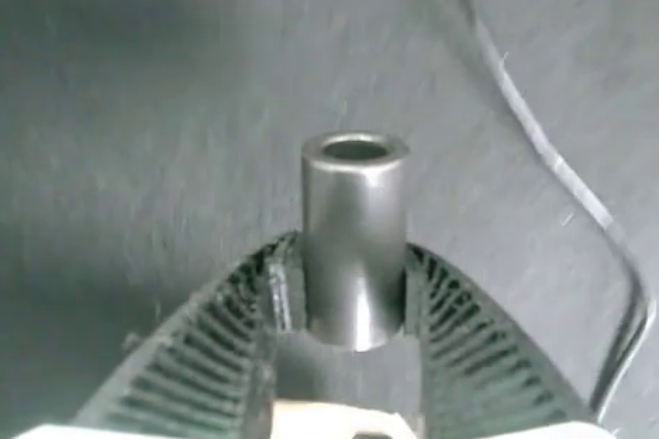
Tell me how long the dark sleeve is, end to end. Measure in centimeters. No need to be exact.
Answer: 4
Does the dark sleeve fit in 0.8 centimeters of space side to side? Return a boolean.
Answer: False
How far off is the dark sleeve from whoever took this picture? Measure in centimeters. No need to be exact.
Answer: 11
